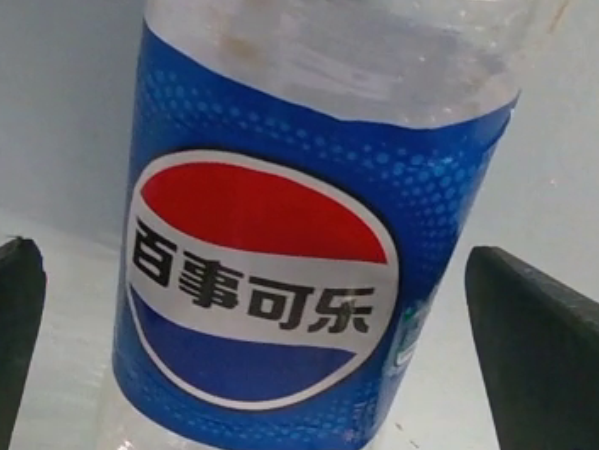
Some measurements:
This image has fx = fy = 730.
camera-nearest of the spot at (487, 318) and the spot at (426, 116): The spot at (426, 116).
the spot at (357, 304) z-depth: 0.124 meters.
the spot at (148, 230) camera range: 0.123 meters.
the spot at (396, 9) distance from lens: 0.148 meters.
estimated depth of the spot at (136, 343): 0.137 meters.
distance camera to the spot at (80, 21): 0.143 meters.
